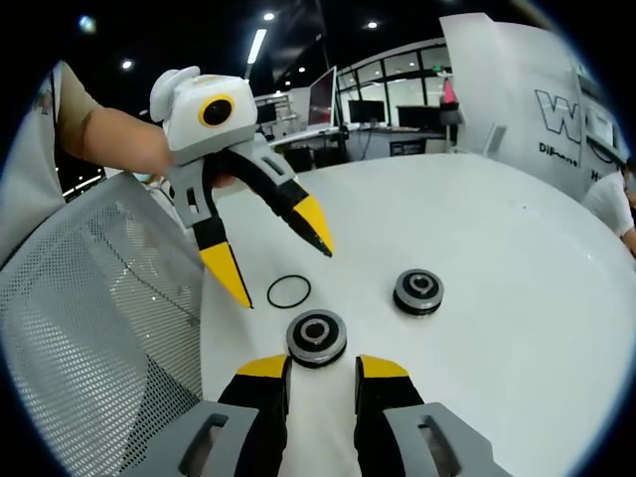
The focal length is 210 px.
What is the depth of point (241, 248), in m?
0.272
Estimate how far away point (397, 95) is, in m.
2.925
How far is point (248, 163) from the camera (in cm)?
15.8
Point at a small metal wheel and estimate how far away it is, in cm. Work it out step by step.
Pixel: (316, 333)
Edges: (287, 341), (345, 335)
Size in pixels = √((345 - 287)² + (341 - 335)²) = 58 px
True size ≈ 3.8 cm
Depth = focal length · true size / size in pixels = 210 · 3.8 / 58 = 13.8 cm
